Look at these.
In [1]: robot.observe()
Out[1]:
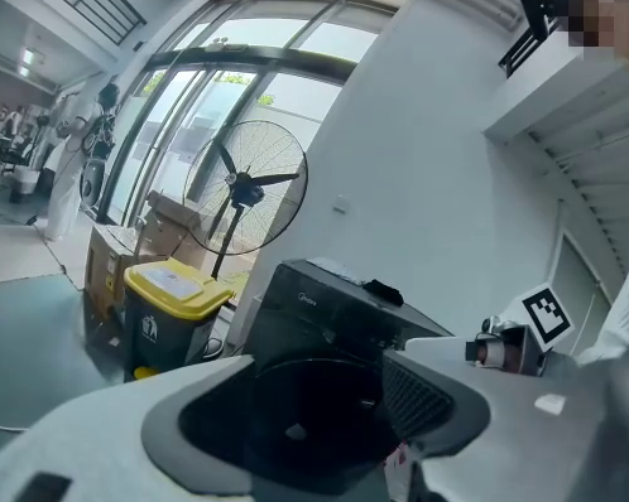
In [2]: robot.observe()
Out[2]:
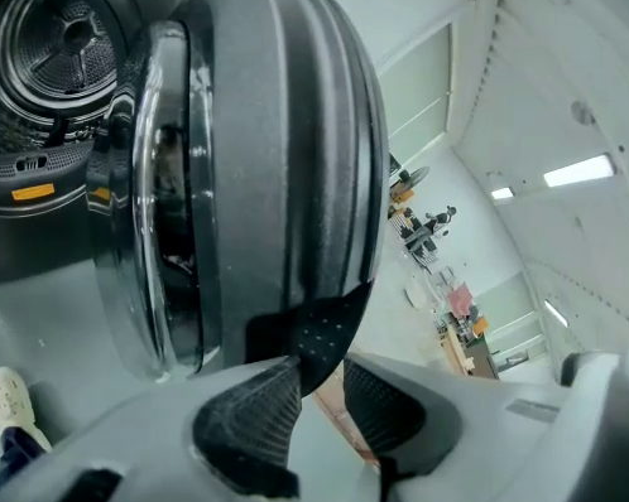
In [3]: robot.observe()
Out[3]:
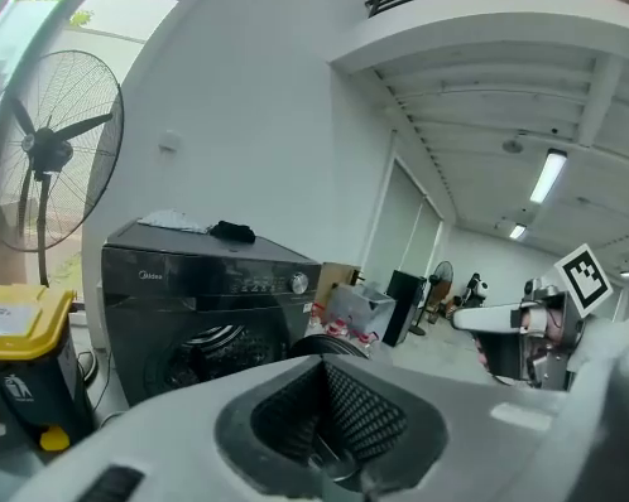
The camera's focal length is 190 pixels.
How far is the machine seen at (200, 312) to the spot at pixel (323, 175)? 142.3 cm
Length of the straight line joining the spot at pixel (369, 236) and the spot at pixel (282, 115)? 150.3 cm
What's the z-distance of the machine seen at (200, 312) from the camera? 39.7 cm
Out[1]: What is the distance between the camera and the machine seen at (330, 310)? 43.6 cm
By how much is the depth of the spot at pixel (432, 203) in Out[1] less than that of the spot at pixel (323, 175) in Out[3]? 36.8 cm
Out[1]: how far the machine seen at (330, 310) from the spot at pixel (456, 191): 134.7 cm
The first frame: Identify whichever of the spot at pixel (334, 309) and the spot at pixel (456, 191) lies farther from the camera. the spot at pixel (456, 191)
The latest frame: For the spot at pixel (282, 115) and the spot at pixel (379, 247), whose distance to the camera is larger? the spot at pixel (379, 247)
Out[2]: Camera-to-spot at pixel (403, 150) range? 346.0 cm
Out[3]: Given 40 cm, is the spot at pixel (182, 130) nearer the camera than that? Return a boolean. false
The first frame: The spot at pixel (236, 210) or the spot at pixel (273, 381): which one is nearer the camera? the spot at pixel (273, 381)
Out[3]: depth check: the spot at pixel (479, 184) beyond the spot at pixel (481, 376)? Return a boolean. true
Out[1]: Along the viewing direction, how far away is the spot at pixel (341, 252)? 122.6 cm
